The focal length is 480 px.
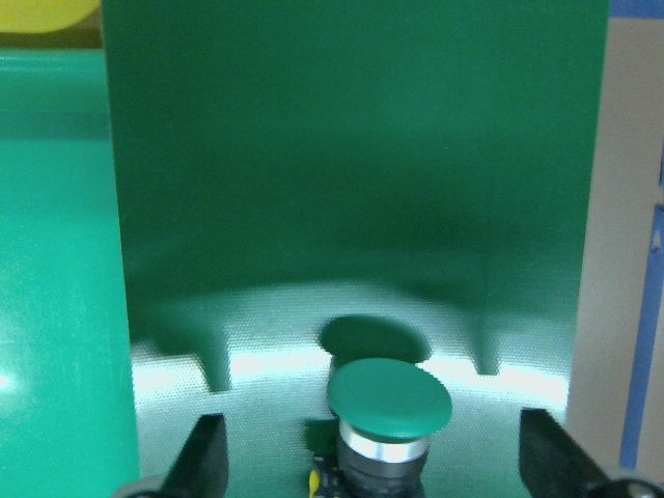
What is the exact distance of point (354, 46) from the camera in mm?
142

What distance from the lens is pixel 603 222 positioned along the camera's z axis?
23.1 cm

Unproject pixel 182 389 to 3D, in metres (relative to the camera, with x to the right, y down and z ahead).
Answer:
(-0.051, 0.047, 0.160)

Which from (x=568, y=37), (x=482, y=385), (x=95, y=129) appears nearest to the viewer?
(x=568, y=37)

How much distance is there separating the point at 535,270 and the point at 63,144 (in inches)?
7.71

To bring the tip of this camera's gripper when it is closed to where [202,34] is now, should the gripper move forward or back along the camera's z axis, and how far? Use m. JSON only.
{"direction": "back", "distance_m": 0.021}

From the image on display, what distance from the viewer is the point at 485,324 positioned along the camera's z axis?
16.0 cm

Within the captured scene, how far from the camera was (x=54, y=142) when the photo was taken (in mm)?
207

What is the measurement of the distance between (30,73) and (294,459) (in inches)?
6.76

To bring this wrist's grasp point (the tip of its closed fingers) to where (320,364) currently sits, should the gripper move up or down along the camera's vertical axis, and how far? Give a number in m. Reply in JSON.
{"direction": "up", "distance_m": 0.019}

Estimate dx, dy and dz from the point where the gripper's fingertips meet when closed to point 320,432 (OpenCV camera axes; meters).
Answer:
(-0.017, 0.005, 0.006)

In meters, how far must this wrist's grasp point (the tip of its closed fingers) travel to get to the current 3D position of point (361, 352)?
0.023

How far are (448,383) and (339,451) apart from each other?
4.3 cm

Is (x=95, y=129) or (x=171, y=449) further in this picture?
(x=95, y=129)

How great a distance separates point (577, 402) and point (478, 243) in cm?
14.9

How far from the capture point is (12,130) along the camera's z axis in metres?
0.205

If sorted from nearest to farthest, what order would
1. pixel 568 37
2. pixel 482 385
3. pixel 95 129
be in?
pixel 568 37 < pixel 482 385 < pixel 95 129

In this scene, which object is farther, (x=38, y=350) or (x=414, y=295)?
(x=38, y=350)

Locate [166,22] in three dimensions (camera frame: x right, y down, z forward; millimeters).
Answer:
(-48, -65, 138)

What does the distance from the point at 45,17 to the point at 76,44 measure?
1.5 centimetres

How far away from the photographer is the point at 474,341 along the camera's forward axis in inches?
6.35

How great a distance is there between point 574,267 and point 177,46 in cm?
14.0

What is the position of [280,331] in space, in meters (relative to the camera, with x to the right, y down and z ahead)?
(-0.018, 0.027, 0.158)

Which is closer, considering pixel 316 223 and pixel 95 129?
pixel 316 223

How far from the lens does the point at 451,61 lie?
0.143m

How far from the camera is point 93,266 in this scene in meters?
0.219

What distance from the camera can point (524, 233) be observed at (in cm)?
15.4
